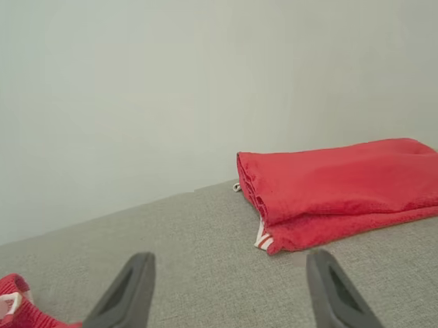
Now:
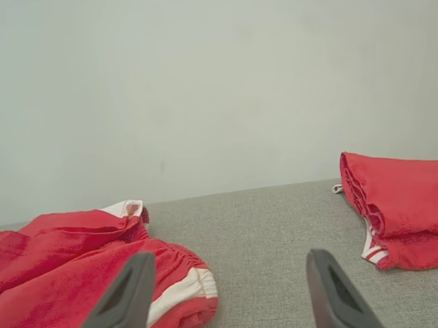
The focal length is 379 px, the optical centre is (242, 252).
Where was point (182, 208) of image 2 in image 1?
[91, 227]
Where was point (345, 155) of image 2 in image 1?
[239, 155]
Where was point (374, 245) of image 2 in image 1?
[264, 233]
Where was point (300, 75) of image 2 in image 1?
[194, 84]
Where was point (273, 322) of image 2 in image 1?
[174, 319]
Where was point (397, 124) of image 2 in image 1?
[292, 119]
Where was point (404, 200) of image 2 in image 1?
[286, 189]
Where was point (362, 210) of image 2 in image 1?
[254, 203]
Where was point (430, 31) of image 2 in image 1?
[306, 31]
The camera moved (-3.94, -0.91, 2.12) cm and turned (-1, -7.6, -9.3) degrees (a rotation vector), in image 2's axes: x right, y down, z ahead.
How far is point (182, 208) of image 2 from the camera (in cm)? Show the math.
In image 1: (91, 227)
Lens distortion: small
With the camera's turn undone = (91, 227) rotated by (1, 7.6, 9.3) degrees = (152, 202)
Parallax in x = 152 - 182 = -30 px
Pixels from centre = 152 - 242 = -90 px
Depth = (focal length * move right - pixels from centre * move ahead) / parallax = (379 * (-3.94) - (-90) * 2.12) / (-30) = (-1493.26 - (-190.8)) / (-30) = -1302.46 / (-30) = 43.4 cm
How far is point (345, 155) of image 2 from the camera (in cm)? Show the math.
In image 1: (239, 155)
Lens distortion: small
With the camera's turn undone = (239, 155) rotated by (1, 7.6, 9.3) degrees = (306, 152)
Parallax in x = 306 - 345 = -39 px
Pixels from centre = 306 - 242 = 64 px
Depth = (focal length * move right - pixels from centre * move ahead) / parallax = (379 * (-3.94) - 64 * 2.12) / (-39) = (-1493.26 - 135.68) / (-39) = -1628.94 / (-39) = 41.8 cm
